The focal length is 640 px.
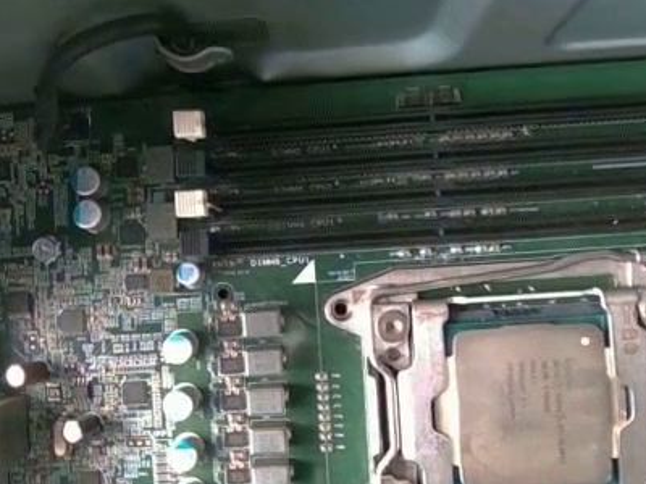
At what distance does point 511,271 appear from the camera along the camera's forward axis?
0.567ft

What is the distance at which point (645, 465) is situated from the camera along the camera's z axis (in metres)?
0.17

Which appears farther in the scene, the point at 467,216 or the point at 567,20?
the point at 467,216

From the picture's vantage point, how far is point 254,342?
0.17m

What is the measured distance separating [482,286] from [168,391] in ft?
0.29

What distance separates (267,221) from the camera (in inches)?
6.88

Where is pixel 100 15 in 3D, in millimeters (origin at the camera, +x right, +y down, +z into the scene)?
(-47, -48, 134)

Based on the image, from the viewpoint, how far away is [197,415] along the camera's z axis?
0.17m

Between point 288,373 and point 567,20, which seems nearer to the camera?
point 567,20

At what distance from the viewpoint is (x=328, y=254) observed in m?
0.17

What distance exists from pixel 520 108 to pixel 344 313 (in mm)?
73

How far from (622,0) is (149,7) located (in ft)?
0.34

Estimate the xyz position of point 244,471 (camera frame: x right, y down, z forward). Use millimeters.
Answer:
(-21, 63, 171)

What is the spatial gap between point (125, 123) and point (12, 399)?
81 mm

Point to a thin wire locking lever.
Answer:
[538, 267]

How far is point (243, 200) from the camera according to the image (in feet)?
0.57

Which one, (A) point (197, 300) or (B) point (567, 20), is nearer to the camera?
(B) point (567, 20)

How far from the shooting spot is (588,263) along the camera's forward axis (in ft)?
0.57
